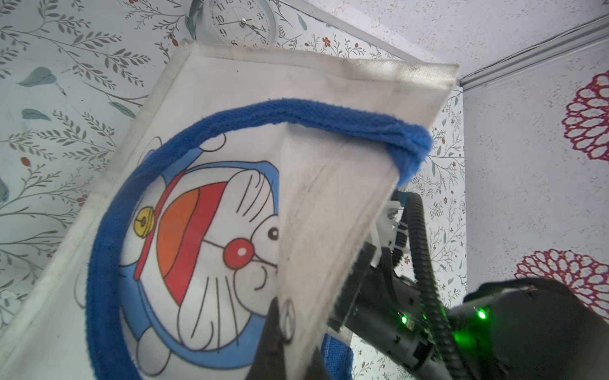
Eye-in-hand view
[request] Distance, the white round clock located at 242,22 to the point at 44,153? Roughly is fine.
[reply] About 28 centimetres, straight-line.
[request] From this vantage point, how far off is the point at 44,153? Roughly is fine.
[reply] Estimated at 23 centimetres.
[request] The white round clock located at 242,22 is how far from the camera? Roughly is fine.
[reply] The camera is 29 centimetres from the white round clock located at 242,22.
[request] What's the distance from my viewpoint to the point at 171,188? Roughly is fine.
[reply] I'd say 16 centimetres.
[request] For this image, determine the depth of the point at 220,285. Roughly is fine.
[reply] 12 centimetres or so.
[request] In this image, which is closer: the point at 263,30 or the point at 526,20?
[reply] It looks like the point at 263,30 is nearer.
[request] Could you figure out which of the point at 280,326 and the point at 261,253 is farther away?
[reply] The more distant is the point at 261,253.
